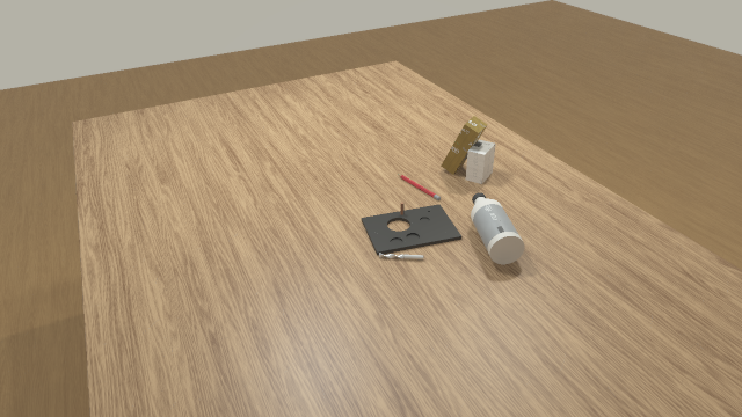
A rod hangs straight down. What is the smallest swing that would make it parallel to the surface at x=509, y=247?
0°
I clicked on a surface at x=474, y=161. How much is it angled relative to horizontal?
90°
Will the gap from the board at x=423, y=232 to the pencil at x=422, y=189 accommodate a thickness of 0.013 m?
yes
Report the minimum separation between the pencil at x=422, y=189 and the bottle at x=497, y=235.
0.085 m
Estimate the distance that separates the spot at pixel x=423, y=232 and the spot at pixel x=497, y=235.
0.171 m
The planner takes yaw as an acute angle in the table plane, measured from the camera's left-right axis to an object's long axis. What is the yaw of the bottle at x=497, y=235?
83°
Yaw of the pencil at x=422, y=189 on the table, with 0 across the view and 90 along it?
52°
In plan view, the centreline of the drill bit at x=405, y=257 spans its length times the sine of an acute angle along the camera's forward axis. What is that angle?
6°
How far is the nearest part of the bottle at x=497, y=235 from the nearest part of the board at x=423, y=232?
0.033 m
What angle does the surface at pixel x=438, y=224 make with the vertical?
90°
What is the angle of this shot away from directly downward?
56°
